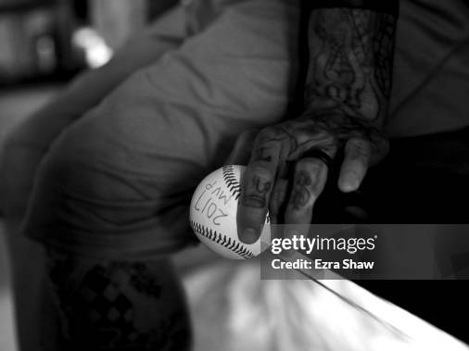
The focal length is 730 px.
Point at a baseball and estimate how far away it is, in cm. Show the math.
Position in the image: (221, 214)
Edges: (211, 173), (234, 258)
Size in pixels = √((234 − 211)² + (258 − 173)²) = 88 px
Real size ≈ 7.0 cm
Distance = focal length × real size / size in pixels = 730 × 7.0 / 88 = 58.1 cm
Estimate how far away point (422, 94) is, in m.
0.643
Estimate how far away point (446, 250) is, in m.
0.524
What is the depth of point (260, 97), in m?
0.650
